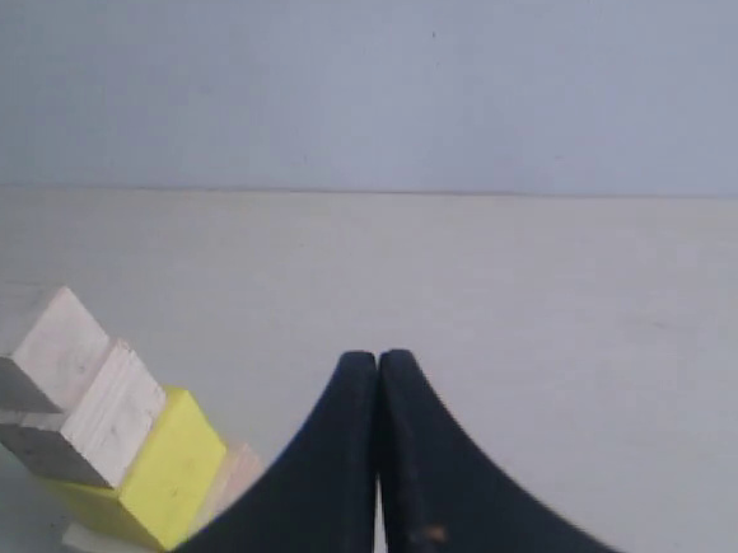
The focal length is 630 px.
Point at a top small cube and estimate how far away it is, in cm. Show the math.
Pixel: (36, 346)
Edge pixels: (32, 411), (39, 284)
Span in the image = sqrt((39 - 32)^2 + (411 - 284)^2) = 127 px
Physical span: about 5.3 cm
Depth = focal length * physical span / span in the image = 630 * 5.3 / 127 = 26.3 cm
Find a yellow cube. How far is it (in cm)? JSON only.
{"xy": [149, 511], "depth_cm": 31.1}
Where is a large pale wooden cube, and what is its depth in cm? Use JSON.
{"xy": [87, 445], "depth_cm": 27.5}
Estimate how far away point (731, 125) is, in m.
0.485
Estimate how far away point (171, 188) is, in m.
0.735
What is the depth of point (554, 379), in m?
0.451
